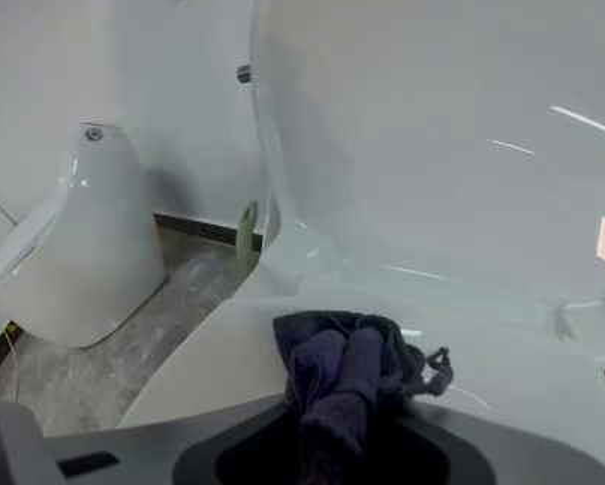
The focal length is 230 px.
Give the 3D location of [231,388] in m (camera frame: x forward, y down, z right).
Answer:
(0.115, 0.084, -0.045)

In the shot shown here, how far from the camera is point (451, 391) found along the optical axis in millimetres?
101

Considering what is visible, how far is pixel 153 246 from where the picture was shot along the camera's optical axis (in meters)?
0.766

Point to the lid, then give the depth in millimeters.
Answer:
(479, 93), 111 millimeters

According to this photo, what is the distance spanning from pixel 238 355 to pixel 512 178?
21.8 centimetres

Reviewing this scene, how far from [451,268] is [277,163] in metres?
0.165

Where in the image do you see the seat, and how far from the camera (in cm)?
(526, 401), 7.7 cm

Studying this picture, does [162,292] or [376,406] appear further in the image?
[162,292]

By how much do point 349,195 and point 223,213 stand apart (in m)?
0.781

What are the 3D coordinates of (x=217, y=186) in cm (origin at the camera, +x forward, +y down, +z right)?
(80.4, -20.3, -30.0)

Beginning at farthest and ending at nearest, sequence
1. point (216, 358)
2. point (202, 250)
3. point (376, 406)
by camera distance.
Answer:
point (202, 250)
point (216, 358)
point (376, 406)

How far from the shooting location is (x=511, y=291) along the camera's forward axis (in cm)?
13.4

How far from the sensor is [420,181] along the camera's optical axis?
0.151m

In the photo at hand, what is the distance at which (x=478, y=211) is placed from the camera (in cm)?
13.8

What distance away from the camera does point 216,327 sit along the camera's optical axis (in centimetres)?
13.6

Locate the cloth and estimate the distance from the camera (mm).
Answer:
(337,401), 66 mm

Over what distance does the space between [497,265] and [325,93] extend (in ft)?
0.607

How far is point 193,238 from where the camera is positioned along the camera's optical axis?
1.074 m

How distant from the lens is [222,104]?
598 mm

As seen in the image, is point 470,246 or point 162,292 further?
point 162,292
